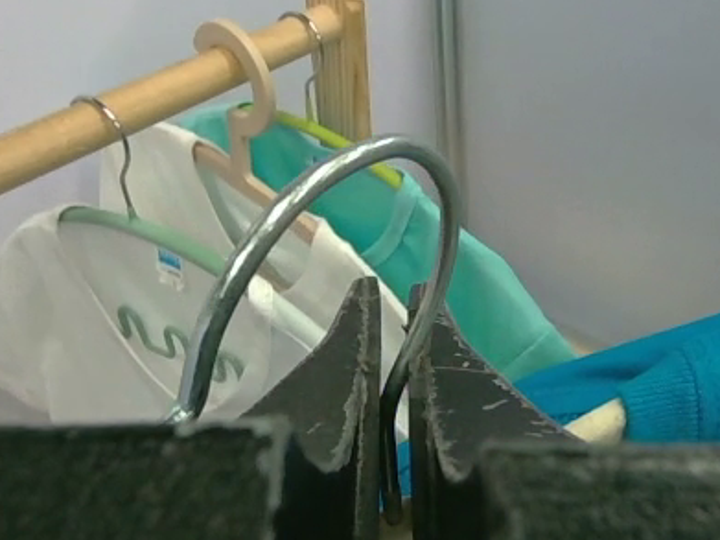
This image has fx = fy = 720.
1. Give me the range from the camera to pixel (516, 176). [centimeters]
roughly 100.6 centimeters
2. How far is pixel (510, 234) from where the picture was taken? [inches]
roughly 42.0 inches
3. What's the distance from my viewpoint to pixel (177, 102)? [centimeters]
roughly 43.3 centimeters
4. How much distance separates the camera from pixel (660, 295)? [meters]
roughly 0.914 meters
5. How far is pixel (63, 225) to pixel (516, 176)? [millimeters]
roughly 673 millimeters
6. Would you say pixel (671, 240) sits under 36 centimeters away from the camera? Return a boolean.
false
